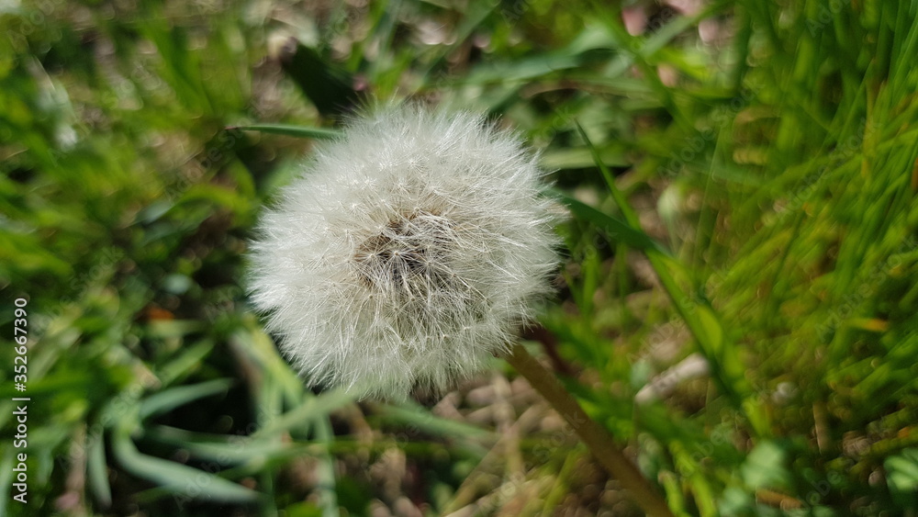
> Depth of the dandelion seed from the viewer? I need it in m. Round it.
0.10
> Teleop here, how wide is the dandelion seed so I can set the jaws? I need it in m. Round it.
0.04
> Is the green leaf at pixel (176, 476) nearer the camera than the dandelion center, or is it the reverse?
dandelion center
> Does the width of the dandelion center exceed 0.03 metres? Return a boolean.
False
